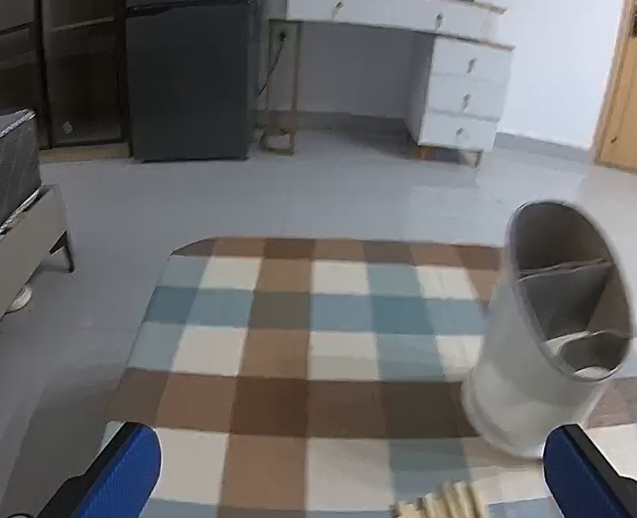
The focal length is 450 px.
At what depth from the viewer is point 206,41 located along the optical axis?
4.808 ft

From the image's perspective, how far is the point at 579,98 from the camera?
81.82 inches

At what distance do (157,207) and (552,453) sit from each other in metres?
1.431

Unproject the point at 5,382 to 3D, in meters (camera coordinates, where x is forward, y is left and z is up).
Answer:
(0.742, 0.646, -0.232)

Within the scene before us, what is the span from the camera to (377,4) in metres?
1.445

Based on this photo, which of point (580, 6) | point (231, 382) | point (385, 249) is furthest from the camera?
point (580, 6)

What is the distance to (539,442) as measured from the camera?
0.291 m

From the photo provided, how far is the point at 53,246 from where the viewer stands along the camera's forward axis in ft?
3.101

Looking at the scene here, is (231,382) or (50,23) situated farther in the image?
(50,23)

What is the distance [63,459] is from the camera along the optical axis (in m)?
0.624

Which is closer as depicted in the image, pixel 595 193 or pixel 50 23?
pixel 50 23

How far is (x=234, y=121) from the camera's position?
1656 millimetres

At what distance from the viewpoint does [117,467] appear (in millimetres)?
83

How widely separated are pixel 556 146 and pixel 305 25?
147.4cm

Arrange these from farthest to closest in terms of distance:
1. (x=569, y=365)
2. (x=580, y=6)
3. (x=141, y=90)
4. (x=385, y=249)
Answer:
(x=580, y=6)
(x=141, y=90)
(x=385, y=249)
(x=569, y=365)

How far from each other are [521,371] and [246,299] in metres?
0.288

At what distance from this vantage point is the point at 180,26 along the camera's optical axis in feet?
4.675

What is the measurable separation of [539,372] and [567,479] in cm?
19.9

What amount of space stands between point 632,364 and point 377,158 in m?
1.549

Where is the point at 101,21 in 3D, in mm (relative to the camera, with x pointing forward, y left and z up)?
(1452, 853, 940)

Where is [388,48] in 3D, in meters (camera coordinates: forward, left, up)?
(1.981, -0.316, 1.010)

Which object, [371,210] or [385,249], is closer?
[385,249]

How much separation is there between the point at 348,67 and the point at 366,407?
1.982m
